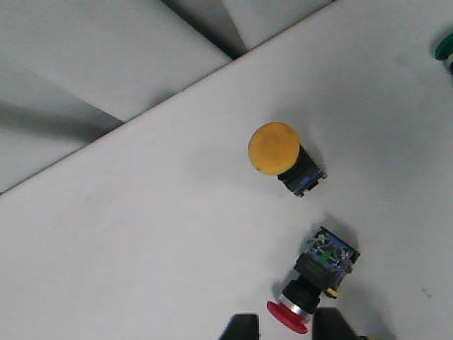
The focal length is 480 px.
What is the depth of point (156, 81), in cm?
43.6
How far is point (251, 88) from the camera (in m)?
0.442
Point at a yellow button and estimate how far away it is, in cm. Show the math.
Location: (274, 145)
Opposite edges: (274, 122), (274, 174)
Apparent span = 174 - 122 = 52 px
Physical span ≈ 3.7 cm
Distance = focal length * physical span / apparent span = 480 * 3.7 / 52 = 34.2 cm
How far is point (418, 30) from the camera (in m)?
0.399
